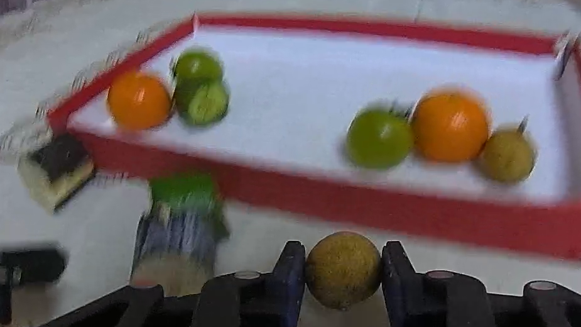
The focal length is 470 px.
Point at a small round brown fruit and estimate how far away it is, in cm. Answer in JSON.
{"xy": [342, 270], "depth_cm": 11.9}
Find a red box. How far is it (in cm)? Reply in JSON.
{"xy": [409, 215], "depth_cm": 19.0}
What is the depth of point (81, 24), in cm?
51.3
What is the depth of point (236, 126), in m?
0.282
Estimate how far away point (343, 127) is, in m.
0.277
